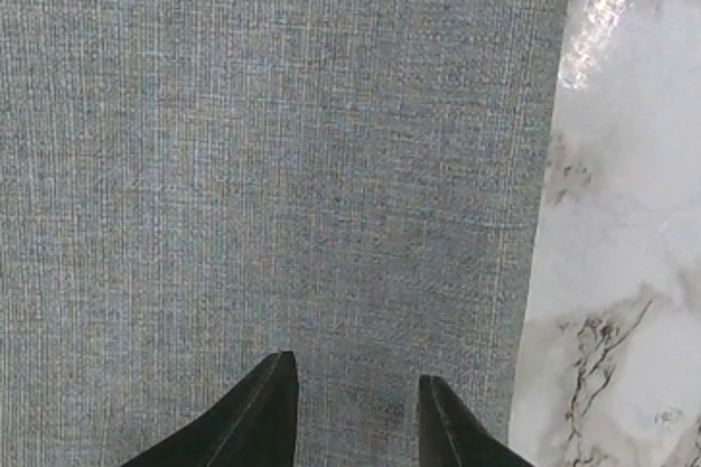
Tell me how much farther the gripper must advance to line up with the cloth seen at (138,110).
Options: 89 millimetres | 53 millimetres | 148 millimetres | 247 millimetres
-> 53 millimetres
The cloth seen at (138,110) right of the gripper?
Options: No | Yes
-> No
